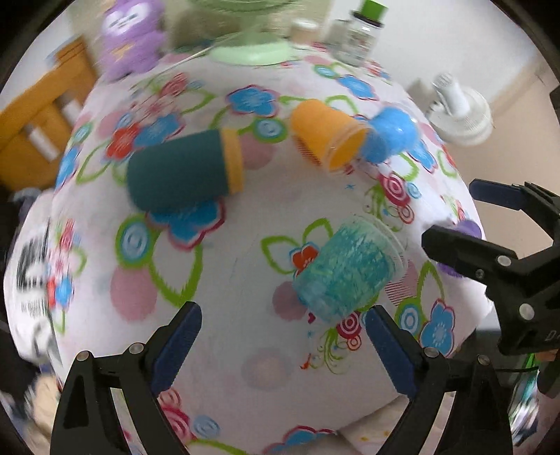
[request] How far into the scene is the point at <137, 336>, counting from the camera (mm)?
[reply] 160 millimetres.
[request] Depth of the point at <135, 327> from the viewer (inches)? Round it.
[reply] 6 inches.
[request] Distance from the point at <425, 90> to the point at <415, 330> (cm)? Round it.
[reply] 95 centimetres.
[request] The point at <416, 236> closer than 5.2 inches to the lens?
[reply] No.
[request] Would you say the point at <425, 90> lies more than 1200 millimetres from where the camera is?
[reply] No.
